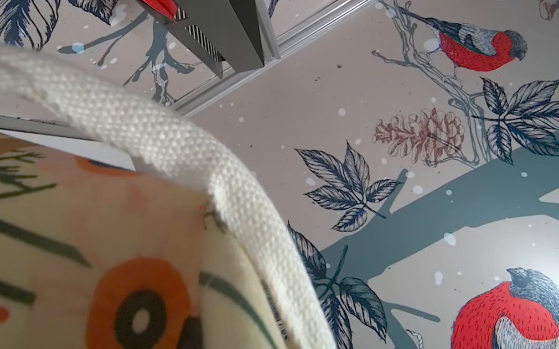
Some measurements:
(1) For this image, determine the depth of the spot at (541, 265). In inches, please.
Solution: 33.5
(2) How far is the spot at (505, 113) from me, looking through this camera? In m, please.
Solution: 0.850
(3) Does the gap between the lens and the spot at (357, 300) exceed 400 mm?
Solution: Yes.
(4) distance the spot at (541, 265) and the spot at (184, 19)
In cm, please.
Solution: 83.8
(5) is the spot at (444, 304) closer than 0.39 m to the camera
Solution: No.
